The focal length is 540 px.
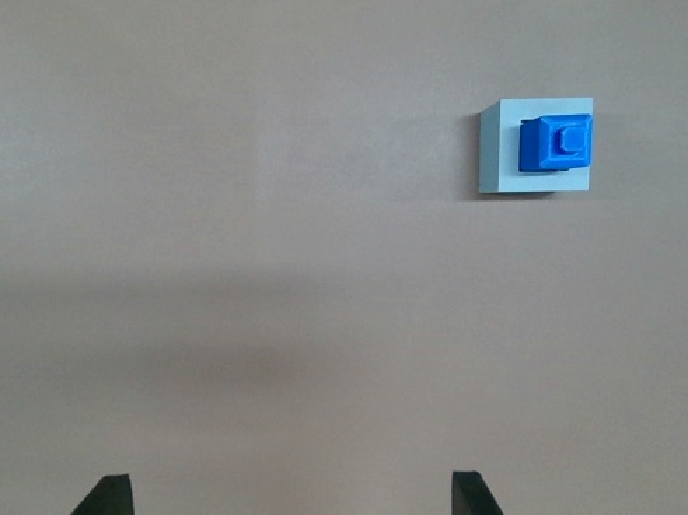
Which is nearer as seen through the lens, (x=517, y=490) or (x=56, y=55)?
(x=56, y=55)

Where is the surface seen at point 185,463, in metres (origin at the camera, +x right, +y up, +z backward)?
(-0.198, -0.259, -0.656)

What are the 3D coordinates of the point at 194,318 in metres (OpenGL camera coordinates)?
(-0.179, -0.073, -0.638)

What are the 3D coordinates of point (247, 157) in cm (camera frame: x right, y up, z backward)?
(-11.0, 11.4, -61.9)

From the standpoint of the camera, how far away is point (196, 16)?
60.3 centimetres

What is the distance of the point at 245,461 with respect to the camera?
25.84 inches

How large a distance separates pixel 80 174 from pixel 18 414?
31.1cm

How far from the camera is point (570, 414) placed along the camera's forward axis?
0.650 m

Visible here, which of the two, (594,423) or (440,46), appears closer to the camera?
(440,46)

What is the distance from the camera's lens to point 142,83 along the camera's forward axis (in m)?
0.610

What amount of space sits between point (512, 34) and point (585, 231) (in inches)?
9.27

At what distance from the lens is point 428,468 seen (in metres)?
0.658

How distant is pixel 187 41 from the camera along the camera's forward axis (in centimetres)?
60.6

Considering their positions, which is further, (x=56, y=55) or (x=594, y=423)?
(x=594, y=423)

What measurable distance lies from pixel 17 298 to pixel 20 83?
25.0 cm

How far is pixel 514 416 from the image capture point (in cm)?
65.1

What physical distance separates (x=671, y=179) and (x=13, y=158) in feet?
2.478

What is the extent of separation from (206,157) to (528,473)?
1.788 ft

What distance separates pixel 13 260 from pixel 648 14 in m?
0.773

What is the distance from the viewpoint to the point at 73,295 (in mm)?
635

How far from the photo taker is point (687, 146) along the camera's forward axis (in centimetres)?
61.8
